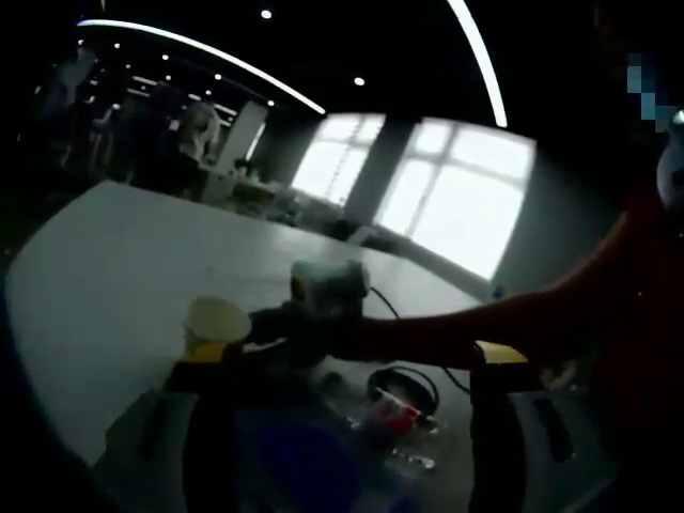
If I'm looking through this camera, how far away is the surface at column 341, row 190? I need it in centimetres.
363.8 centimetres.
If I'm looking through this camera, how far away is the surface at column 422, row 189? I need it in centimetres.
271.3 centimetres.
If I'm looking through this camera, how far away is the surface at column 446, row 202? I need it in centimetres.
248.9 centimetres.
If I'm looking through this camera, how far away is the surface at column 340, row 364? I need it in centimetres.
32.0 centimetres.
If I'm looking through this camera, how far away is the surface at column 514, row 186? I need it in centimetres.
193.9 centimetres.
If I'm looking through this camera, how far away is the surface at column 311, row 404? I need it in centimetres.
21.5 centimetres.
